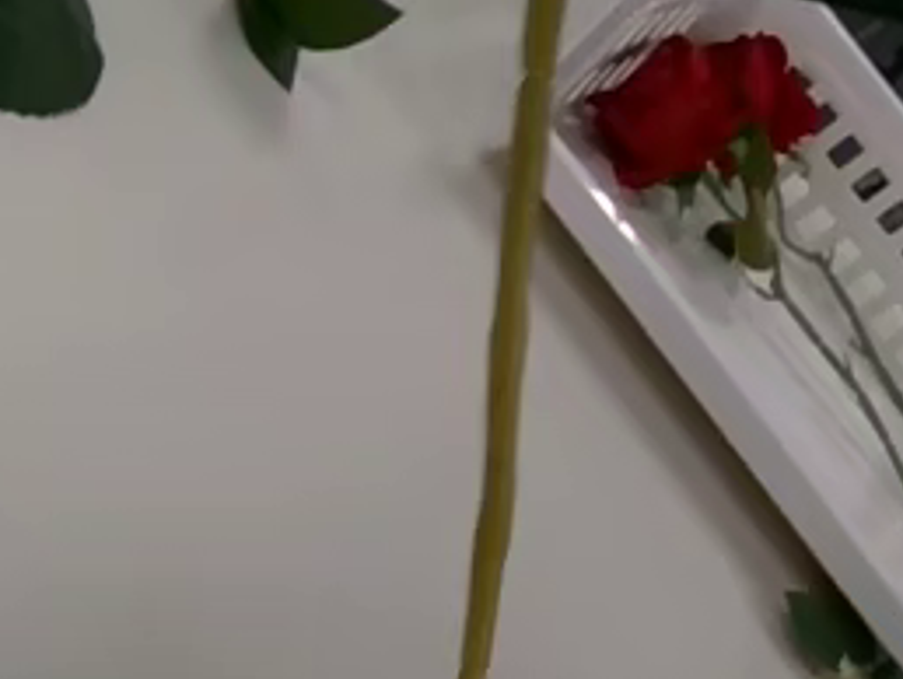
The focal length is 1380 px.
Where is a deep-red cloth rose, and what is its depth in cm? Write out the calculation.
Position in the image: (673, 110)
Endpoints: (602, 145), (731, 90)
Apparent size = sqrt((731 - 602)^2 + (145 - 90)^2) = 140 px
Physical size: about 7.3 cm
Distance from the camera = focal length * physical size / apparent size = 1380 * 7.3 / 140 = 72.0 cm
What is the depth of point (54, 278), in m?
0.44
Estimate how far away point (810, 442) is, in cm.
72.0
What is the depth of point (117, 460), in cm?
41.4
